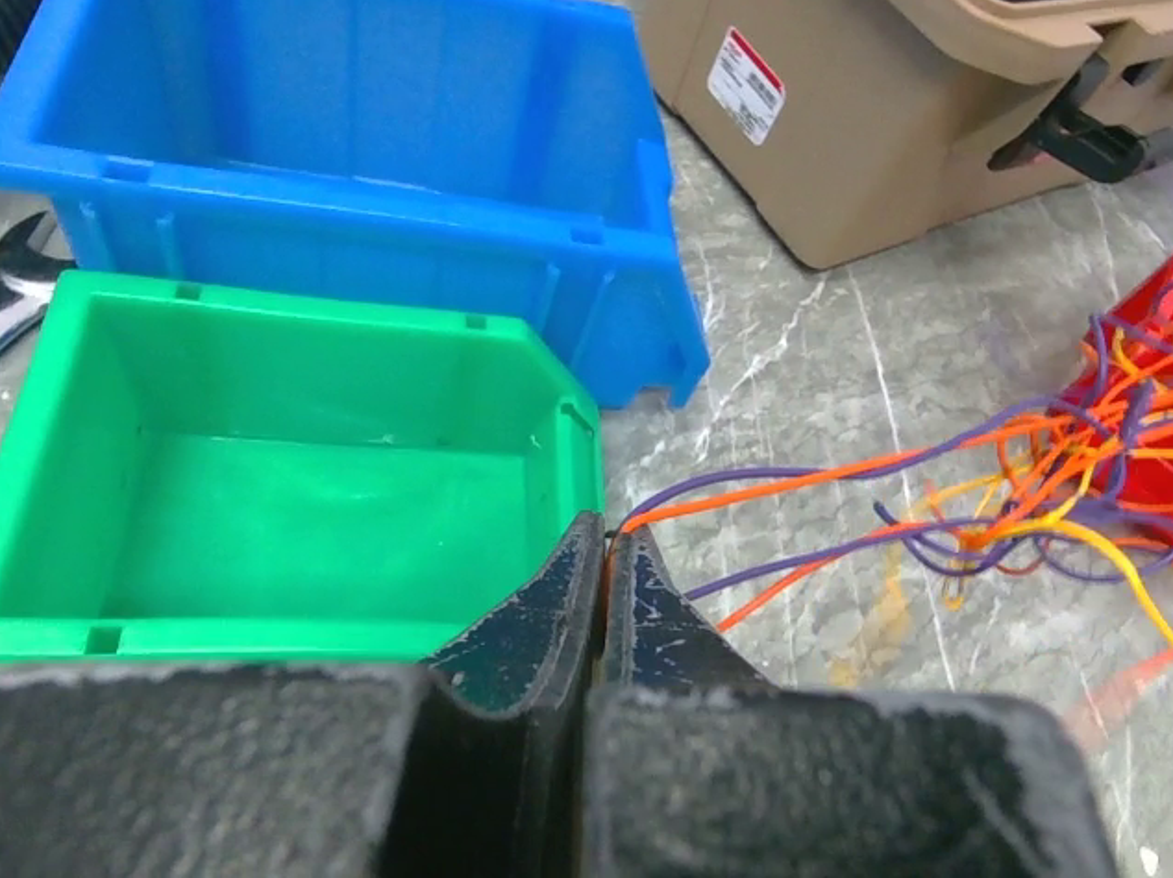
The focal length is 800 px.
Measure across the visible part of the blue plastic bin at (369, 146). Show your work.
True span ≈ 23.9 cm
Opposite edges: (21, 50), (670, 223)
Span in pixels = √((670 - 21)² + (223 - 50)²) = 672 px
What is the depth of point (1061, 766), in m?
0.032
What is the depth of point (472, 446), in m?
0.329
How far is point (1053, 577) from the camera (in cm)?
40.1
